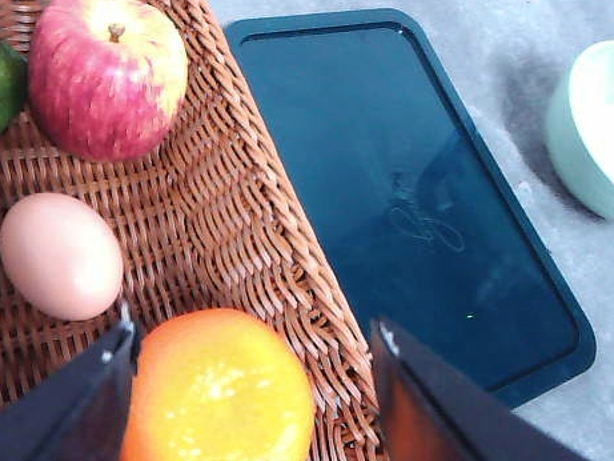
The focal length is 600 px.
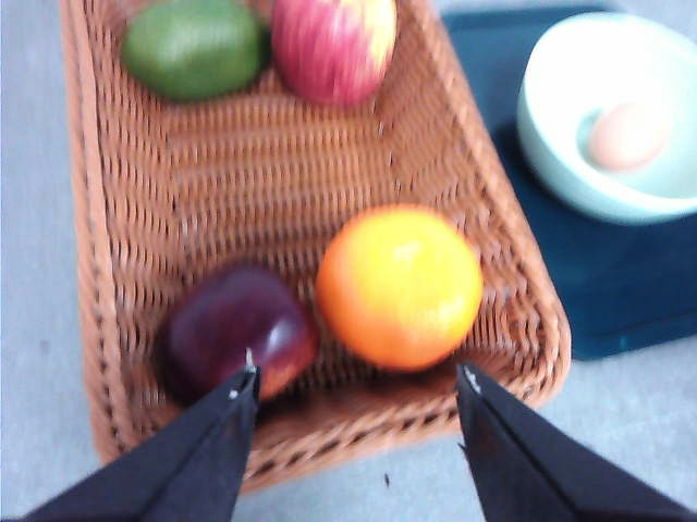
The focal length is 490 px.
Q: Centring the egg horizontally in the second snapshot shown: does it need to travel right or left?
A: left
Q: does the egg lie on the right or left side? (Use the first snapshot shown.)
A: left
